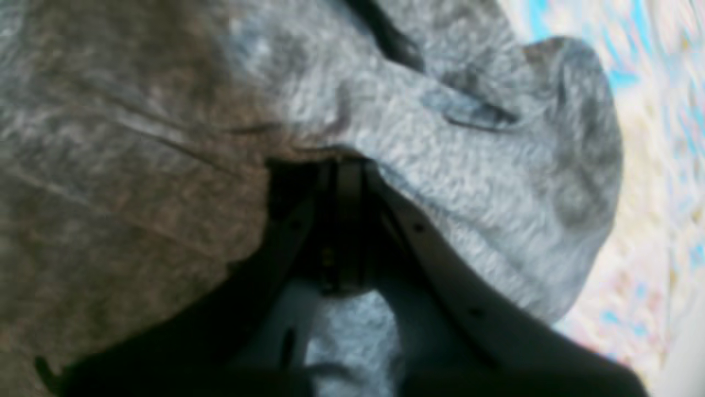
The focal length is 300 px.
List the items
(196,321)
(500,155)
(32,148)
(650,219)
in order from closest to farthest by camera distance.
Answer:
1. (196,321)
2. (32,148)
3. (500,155)
4. (650,219)

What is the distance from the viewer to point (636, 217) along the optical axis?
0.552 feet

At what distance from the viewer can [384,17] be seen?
3.92 inches

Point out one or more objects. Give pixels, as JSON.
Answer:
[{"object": "t-shirt", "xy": [468, 166]}]

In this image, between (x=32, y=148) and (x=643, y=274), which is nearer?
(x=32, y=148)

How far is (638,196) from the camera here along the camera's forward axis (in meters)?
0.166

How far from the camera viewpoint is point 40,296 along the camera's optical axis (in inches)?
3.48

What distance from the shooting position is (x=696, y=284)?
201 mm

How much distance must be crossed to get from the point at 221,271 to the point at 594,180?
0.162 metres

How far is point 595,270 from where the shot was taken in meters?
0.165

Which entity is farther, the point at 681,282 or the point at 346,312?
the point at 681,282

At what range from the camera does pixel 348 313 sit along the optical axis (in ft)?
0.364

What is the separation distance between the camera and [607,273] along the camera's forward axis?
16.9cm

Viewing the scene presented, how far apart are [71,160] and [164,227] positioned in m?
0.031

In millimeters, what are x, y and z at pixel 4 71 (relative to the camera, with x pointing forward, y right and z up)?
(78, -93, 34)

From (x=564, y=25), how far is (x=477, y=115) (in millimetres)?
63

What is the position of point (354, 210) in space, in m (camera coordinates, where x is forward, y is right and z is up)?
(0.094, 0.001, -0.004)

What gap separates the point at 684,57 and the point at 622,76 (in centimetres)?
4.8
